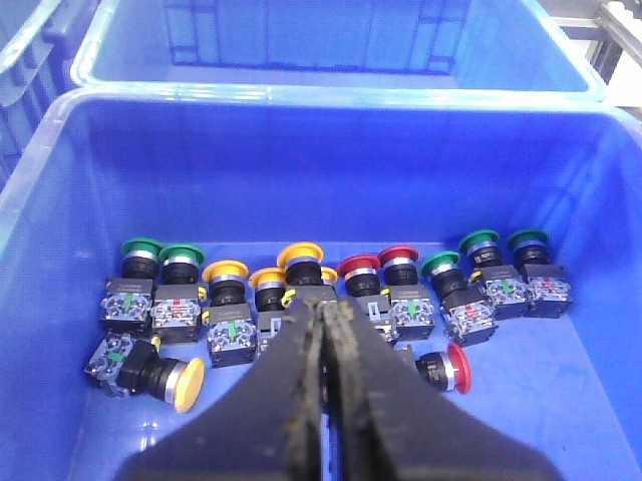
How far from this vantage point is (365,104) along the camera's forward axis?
365mm

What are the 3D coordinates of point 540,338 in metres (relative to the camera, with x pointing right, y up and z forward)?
(0.188, -0.103, 0.426)

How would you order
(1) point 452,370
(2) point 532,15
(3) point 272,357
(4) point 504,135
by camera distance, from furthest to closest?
(2) point 532,15
(4) point 504,135
(1) point 452,370
(3) point 272,357

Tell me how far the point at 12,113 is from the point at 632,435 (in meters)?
0.525

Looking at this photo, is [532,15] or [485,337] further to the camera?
[532,15]

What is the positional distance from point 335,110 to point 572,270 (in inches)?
10.12

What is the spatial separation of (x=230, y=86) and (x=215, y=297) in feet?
0.539

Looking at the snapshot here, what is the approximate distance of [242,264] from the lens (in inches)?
16.24

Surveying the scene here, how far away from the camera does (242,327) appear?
0.379 m

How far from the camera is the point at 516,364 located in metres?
0.407

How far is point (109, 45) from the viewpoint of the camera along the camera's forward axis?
0.419 m

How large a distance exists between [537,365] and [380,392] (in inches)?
15.33

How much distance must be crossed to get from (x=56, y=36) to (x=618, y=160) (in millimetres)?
478

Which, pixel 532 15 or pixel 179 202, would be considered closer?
pixel 179 202

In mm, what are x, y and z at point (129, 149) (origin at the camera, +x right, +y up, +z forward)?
(-145, 52, 373)

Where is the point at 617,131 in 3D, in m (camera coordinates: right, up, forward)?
(0.227, 0.066, 0.381)

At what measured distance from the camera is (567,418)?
1.244ft

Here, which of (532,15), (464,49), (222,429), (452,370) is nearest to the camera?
(222,429)

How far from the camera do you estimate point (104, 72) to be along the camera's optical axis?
1.311ft

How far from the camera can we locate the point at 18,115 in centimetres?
38.6

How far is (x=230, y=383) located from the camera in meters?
0.374

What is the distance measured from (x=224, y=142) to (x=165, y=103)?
0.166 feet

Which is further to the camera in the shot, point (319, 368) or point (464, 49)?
point (464, 49)
